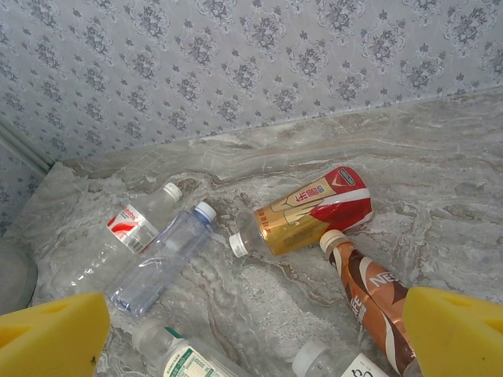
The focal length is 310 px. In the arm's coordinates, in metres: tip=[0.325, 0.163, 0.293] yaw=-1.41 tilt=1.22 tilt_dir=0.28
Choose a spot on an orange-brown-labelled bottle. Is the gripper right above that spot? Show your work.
Orange-brown-labelled bottle: at (376, 294)
Spot straight below the gripper: below the image
Error right in the image ≈ 0.047 m
Error up in the image ≈ 0.087 m
Image right, in the arm's axes = (cos(yaw), sin(yaw)) = (cos(-1.41), sin(-1.41)) = (0.160, -0.987)
Image up, in the arm's axes = (-sin(yaw), cos(yaw)) = (0.987, 0.160)
Move = error right · image right + error up · image up = 0.047 · (0.160, -0.987) + 0.087 · (0.987, 0.160) = (0.093, -0.032) m
Goal = tip + move = (0.325, 0.163) + (0.093, -0.032) = (0.418, 0.131) m
Length of the move = √(0.093² + (-0.032)²) = 0.098 m
Lined up (within 0.02 m)? 0.098 ≥ 0.02, so no
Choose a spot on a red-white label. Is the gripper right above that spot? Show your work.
Red-white label: at (130, 225)
Spot straight below the gripper: below the image
Error right in the image ≈ -0.265 m
Error up in the image ≈ 0.239 m
Image right, in the arm's axes = (cos(yaw), sin(yaw)) = (cos(-1.41), sin(-1.41)) = (0.160, -0.987)
Image up, in the arm's axes = (-sin(yaw), cos(yaw)) = (0.987, 0.160)
Move = error right · image right + error up · image up = -0.265 · (0.160, -0.987) + 0.239 · (0.987, 0.160) = (0.193, 0.300) m
Goal = tip + move = (0.325, 0.163) + (0.193, 0.300) = (0.518, 0.463) m
Length of the move = √(0.193² + 0.300²) = 0.357 m
Lined up (within 0.02 m)? 0.357 ≥ 0.02, so no
